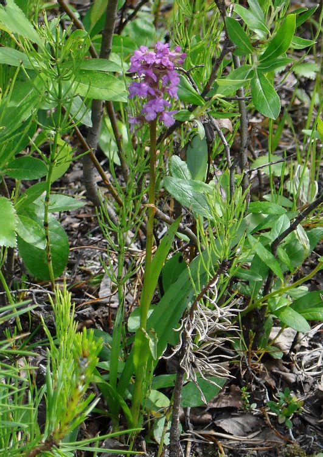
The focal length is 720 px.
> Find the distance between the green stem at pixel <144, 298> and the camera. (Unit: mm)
approximately 446 millimeters
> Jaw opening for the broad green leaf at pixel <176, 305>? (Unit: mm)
approximately 17 millimeters
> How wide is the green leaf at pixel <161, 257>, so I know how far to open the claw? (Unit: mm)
approximately 8 millimeters
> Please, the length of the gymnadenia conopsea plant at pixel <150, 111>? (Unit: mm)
approximately 222 millimeters
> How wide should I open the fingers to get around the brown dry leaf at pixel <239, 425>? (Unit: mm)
approximately 15 millimeters
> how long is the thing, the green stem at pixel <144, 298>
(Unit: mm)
approximately 193 millimeters
